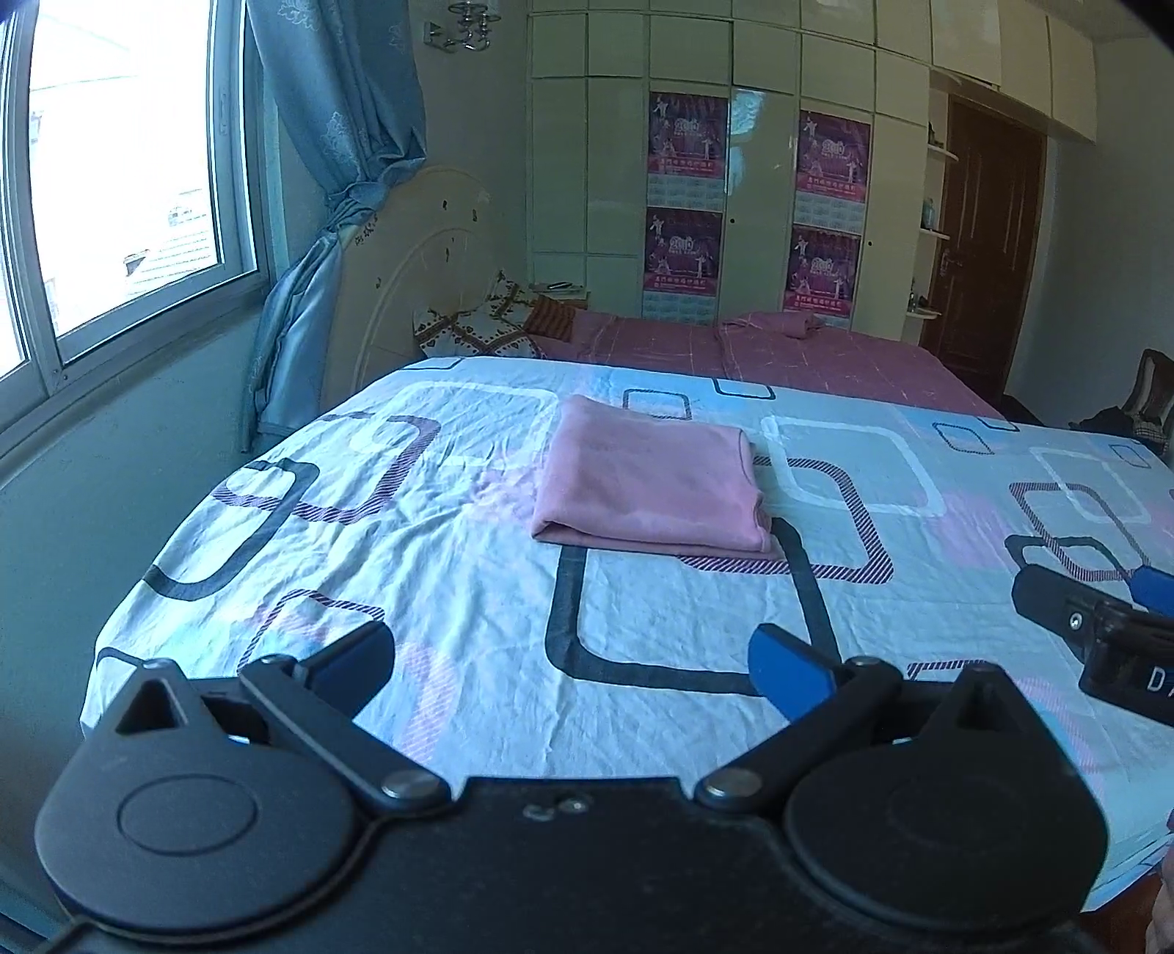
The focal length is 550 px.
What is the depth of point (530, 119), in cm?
224.7
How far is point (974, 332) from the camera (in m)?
2.801
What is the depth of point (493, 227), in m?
2.015
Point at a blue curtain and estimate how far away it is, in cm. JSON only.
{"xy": [331, 221], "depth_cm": 103.2}
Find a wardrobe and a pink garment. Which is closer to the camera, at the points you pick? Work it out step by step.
Wardrobe: pixel (735, 147), depth ≈ 218.3 cm
Pink garment: pixel (649, 475), depth ≈ 51.7 cm
Comparison: 51.7 < 218.3
Closer to the camera: pink garment
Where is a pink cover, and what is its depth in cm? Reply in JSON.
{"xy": [771, 354], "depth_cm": 178.5}
